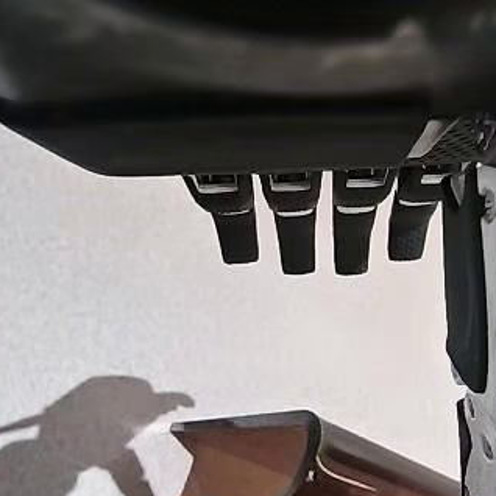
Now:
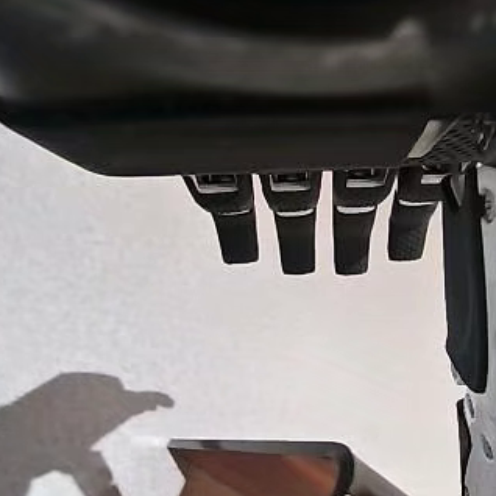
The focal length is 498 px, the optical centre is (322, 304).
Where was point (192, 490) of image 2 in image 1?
[201, 466]
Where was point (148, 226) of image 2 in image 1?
[112, 223]
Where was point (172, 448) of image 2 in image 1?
[175, 431]
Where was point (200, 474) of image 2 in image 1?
[206, 451]
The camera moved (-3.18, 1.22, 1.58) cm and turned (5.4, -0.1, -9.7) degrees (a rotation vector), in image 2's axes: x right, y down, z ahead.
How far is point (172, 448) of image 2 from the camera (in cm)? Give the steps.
Match in image 1: (175, 431)
Lens distortion: small
Without the rotation = (175, 431) rotated by (-5.4, 0.1, 9.7) degrees = (148, 454)
Shift in x = 148 - 172 = -24 px
Pixels from centre = 148 - 322 = -174 px
Depth = (focal length * move right - pixels from centre * move ahead) / shift = (498 * (-3.18) - (-174) * 1.58) / (-24) = (-1583.64 - (-274.92)) / (-24) = -1308.72 / (-24) = 54.5 cm
